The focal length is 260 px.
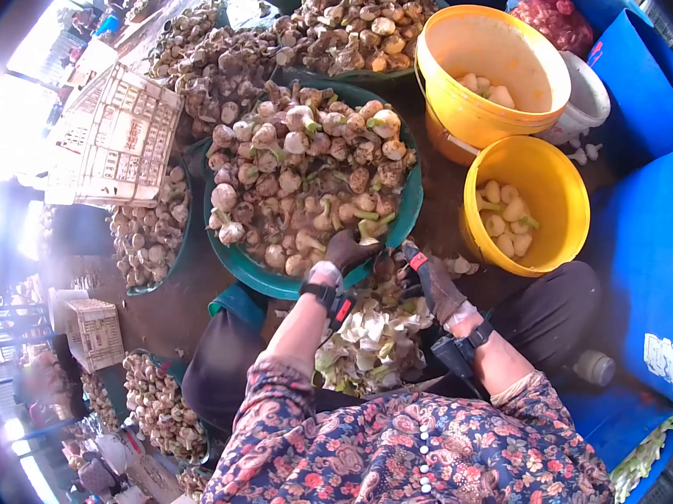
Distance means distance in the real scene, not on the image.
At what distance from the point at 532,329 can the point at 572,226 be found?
0.881 ft

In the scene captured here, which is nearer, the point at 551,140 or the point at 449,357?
the point at 449,357

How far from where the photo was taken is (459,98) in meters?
0.331

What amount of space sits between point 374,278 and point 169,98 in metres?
0.751

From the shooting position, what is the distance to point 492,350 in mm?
298

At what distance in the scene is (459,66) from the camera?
47.8 centimetres

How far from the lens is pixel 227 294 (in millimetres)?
573

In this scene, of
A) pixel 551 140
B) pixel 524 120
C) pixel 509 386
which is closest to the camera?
pixel 509 386

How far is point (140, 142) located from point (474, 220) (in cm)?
77.4

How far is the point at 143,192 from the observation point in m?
0.528

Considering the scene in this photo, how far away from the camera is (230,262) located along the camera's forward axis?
0.625 m

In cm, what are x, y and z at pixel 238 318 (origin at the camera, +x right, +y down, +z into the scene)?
(-21.4, 14.4, 52.3)

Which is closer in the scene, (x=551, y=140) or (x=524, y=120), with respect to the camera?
(x=524, y=120)

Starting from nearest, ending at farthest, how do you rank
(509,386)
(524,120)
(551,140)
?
(509,386) < (524,120) < (551,140)

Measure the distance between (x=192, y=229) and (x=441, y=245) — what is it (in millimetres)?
841

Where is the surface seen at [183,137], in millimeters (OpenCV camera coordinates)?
(-464, -344, 626)

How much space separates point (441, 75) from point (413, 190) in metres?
0.253

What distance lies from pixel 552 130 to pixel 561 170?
23.9cm

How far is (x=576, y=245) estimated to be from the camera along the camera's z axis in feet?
1.095

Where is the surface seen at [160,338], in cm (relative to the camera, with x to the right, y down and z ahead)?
(-82.4, 38.9, 94.9)

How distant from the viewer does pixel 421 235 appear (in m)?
0.654

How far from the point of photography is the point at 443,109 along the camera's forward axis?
41.7cm
